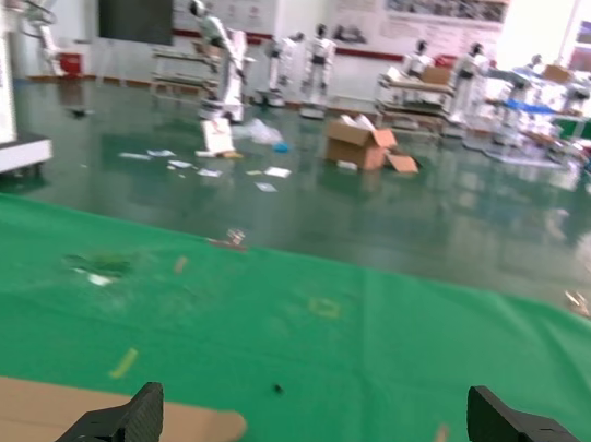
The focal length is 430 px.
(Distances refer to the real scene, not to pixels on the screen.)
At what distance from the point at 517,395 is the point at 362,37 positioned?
608.8cm

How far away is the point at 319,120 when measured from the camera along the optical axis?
638.3cm

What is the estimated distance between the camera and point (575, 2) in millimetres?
5162

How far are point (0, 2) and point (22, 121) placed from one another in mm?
2355

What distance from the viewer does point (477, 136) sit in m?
5.72

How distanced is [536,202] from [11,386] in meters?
4.38

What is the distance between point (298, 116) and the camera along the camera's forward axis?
6493 millimetres

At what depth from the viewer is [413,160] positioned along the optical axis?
4.36 metres

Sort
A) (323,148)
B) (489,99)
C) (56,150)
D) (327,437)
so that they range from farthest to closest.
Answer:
(489,99) > (323,148) > (56,150) > (327,437)

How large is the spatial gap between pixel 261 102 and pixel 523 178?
3.83m

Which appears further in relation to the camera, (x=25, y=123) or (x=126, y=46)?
(x=126, y=46)

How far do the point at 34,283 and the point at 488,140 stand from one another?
235.02 inches

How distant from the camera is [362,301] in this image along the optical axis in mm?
638

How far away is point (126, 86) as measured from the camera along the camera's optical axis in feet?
22.11

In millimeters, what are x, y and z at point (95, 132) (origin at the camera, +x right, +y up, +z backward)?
(-2059, 912, -4344)

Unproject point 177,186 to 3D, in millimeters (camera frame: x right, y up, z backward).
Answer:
(-885, 263, -3196)

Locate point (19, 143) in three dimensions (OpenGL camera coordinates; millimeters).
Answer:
(-1796, 504, -2722)

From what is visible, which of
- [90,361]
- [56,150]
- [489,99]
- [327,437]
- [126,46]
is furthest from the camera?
[126,46]

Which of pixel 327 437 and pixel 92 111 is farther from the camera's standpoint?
pixel 92 111

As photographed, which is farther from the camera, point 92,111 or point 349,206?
point 92,111

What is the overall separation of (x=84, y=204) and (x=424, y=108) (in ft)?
14.53

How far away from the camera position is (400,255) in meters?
2.62

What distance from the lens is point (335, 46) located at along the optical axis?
6.01 m
